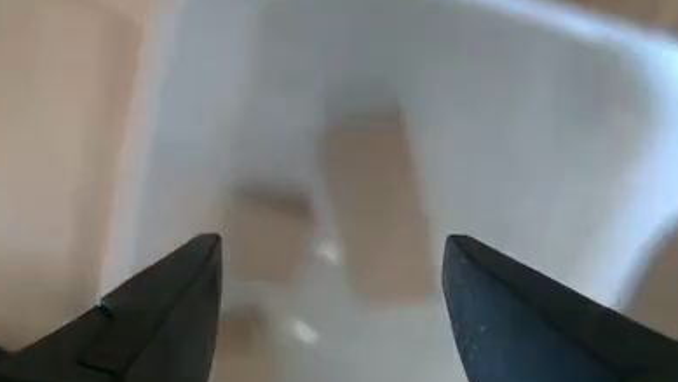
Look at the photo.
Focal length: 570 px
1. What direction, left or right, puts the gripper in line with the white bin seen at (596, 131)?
To reach the white bin seen at (596, 131), the hand has to go right.
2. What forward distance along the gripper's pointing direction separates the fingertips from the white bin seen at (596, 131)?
Along the gripper's pointing direction, the white bin seen at (596, 131) lies ahead of the fingertips by 3.8 in.
